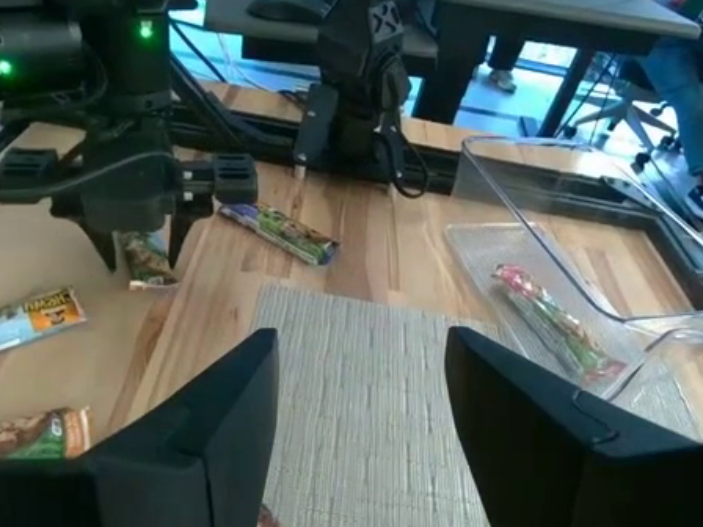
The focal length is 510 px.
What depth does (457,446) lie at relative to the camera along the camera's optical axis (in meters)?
0.357

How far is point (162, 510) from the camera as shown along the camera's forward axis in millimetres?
48

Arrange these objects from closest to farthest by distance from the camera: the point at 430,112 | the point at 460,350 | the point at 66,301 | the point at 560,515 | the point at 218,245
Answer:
1. the point at 560,515
2. the point at 460,350
3. the point at 66,301
4. the point at 218,245
5. the point at 430,112

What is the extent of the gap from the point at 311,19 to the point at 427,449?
60.9cm

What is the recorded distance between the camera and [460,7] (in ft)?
2.452

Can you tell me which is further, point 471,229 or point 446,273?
point 471,229

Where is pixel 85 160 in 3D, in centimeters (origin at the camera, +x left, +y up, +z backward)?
(16.7, 6.4, -30.7)

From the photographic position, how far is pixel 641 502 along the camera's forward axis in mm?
51

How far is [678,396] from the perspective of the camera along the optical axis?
1.421 ft

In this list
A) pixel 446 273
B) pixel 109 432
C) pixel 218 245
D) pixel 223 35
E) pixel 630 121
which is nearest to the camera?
pixel 109 432

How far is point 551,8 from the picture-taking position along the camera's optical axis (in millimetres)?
779

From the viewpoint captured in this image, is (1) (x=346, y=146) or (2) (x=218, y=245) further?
(1) (x=346, y=146)

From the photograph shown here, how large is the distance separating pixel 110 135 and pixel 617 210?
551 millimetres

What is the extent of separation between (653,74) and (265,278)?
2.639 m

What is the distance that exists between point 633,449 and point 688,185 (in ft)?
10.043

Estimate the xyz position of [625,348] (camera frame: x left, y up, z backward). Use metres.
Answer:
(-0.185, -0.058, -0.359)

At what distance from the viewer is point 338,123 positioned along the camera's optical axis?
565 millimetres

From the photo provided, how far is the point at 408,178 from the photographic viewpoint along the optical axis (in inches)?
22.98

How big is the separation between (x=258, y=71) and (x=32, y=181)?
489 millimetres

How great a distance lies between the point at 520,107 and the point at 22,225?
2947 millimetres

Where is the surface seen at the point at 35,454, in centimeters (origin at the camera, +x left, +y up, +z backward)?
(18.1, -10.9, -27.8)

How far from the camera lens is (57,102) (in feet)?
0.869

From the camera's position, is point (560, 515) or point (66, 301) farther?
point (66, 301)
